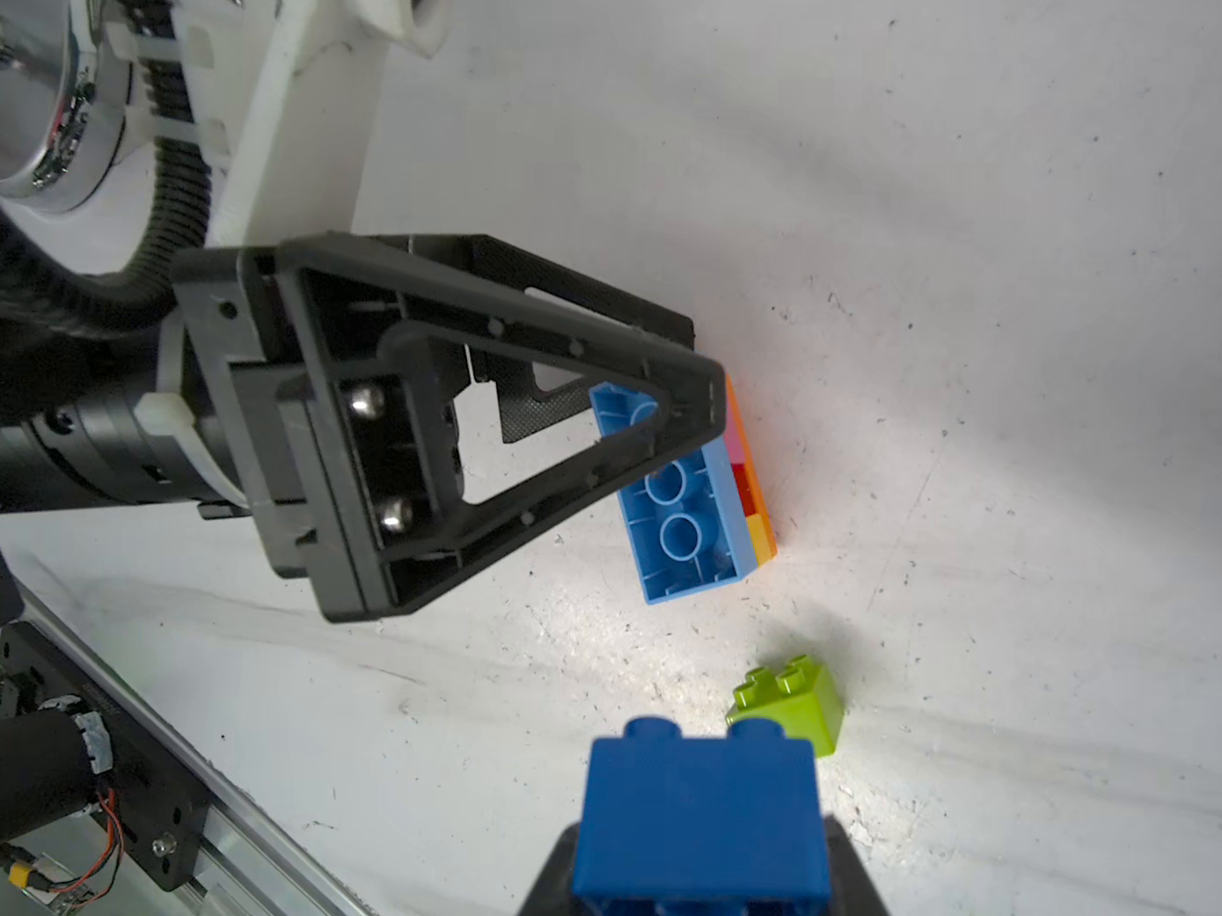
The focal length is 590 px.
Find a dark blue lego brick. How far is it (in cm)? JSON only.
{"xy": [700, 853], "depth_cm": 7.4}
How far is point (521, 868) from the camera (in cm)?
26.9
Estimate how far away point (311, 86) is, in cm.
12.4
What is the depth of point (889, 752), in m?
0.21
